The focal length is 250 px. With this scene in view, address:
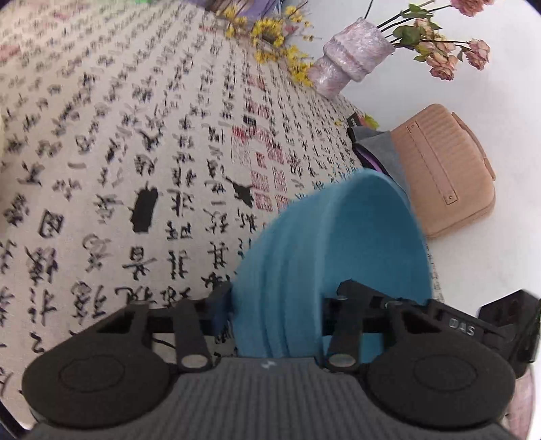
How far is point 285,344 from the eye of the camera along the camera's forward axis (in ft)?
0.306

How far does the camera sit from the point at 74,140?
0.154 meters

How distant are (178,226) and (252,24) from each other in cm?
52.5

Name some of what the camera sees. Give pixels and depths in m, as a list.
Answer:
- tan case [440, 169]: 0.478 m
- wrapped vase [352, 58]: 0.491 m
- blue bowl [338, 244]: 0.198 m
- tabletop [135, 135]: 0.197 m

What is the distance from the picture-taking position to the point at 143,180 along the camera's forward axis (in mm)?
184

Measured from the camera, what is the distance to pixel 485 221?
47.6 cm

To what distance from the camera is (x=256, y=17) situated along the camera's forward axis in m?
0.827

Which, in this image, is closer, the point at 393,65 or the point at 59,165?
the point at 59,165

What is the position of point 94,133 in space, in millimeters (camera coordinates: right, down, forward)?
(-151, -79, 168)

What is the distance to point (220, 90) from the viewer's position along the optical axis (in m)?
0.313

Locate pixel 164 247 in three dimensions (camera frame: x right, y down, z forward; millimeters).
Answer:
(-77, 16, 172)

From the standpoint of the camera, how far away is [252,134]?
30.8 cm

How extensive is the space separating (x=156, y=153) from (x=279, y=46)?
19.47 inches

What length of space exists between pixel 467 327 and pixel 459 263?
0.545 metres

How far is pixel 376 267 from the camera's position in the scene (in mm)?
199

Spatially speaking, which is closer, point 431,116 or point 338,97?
point 431,116

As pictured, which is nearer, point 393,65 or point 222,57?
point 222,57

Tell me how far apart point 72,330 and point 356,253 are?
0.704 feet
